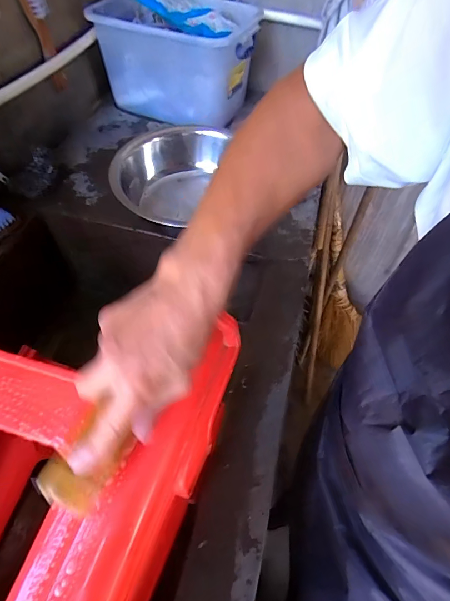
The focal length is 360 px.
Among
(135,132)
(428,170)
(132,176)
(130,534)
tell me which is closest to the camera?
(428,170)

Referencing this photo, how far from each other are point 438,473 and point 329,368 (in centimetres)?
116.5

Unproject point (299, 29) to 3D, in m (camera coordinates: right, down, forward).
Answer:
(0.179, -0.648, 0.893)

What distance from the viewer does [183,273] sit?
0.892 feet

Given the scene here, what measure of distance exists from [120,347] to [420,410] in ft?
0.711

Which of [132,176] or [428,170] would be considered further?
[132,176]

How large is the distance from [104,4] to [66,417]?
0.909 meters

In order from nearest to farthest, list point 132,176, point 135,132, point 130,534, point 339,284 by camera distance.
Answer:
point 130,534, point 132,176, point 135,132, point 339,284

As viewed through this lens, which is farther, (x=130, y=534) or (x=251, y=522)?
(x=251, y=522)

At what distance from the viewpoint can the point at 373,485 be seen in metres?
0.360

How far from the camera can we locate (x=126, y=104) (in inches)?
35.88

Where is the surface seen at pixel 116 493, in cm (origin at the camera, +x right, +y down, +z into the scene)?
(-9.0, 16.3, 29.8)

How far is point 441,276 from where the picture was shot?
0.217m

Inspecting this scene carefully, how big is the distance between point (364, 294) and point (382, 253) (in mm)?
198

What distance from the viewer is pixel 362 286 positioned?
1.450m

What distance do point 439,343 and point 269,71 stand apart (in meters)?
0.971

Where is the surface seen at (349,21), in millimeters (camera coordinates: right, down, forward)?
(92, -206, 276)

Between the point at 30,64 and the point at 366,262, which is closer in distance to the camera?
the point at 30,64

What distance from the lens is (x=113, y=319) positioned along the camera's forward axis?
0.278 metres

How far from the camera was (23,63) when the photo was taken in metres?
0.687

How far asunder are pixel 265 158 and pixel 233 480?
1.174 ft

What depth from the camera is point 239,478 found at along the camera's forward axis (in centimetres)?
43.1

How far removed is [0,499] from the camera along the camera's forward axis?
58.1cm
